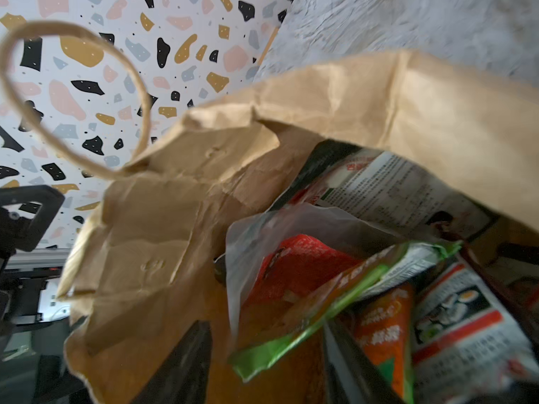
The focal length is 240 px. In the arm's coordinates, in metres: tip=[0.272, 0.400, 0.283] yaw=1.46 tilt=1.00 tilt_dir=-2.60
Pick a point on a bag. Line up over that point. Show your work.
Bag: at (244, 151)
Where the gripper would land: (305, 321)
Error right in the image ≈ -0.001 m
Error up in the image ≈ 0.068 m
Image right, in the arm's axes = (cos(yaw), sin(yaw)) = (cos(1.46), sin(1.46)) = (0.111, 0.994)
Image up, in the arm's axes = (-sin(yaw), cos(yaw)) = (-0.994, 0.111)
Move = error right · image right + error up · image up = -0.001 · (0.111, 0.994) + 0.068 · (-0.994, 0.111) = (-0.068, 0.007) m
New position = tip + move = (0.272, 0.400) + (-0.068, 0.007) = (0.204, 0.407) m
Distance to move = √((-0.068)² + 0.007²) = 0.068 m
Lined up already (within 0.02 m)? 0.068 ≥ 0.02, so no
